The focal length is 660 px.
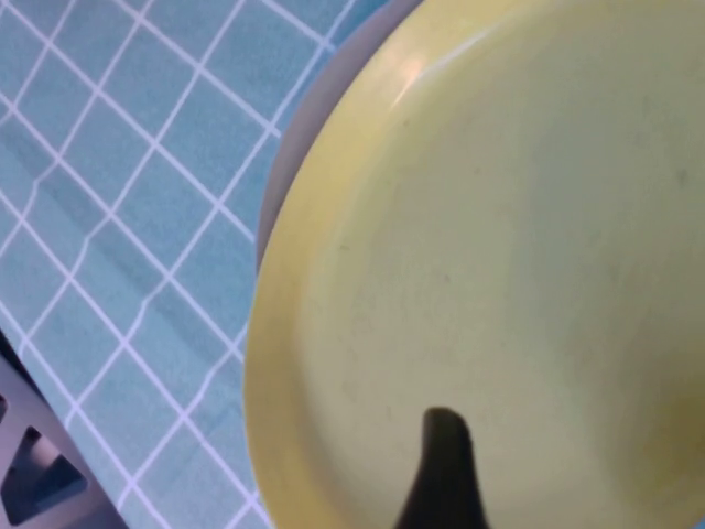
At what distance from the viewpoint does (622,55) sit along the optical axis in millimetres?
207

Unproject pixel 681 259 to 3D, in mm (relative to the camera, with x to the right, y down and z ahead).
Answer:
(101, -4, 202)

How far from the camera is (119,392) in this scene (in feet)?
1.026

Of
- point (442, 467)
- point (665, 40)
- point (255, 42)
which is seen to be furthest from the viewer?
point (255, 42)

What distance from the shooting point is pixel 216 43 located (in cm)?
30.0

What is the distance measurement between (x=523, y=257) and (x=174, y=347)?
16.2 centimetres

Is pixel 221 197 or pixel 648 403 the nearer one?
pixel 648 403

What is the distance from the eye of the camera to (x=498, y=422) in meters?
0.223

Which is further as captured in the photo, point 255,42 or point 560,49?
point 255,42

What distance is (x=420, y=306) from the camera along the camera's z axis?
236 millimetres

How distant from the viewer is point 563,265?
0.216 metres

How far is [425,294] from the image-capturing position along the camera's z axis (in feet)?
0.770

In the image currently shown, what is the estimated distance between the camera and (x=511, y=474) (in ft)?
0.720

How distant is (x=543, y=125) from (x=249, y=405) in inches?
5.57

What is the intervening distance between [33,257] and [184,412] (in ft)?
0.405

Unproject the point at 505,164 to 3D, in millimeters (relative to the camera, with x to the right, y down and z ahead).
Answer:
(54, -36, 223)

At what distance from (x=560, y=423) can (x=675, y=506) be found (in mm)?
39

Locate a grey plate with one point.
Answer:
[321,110]
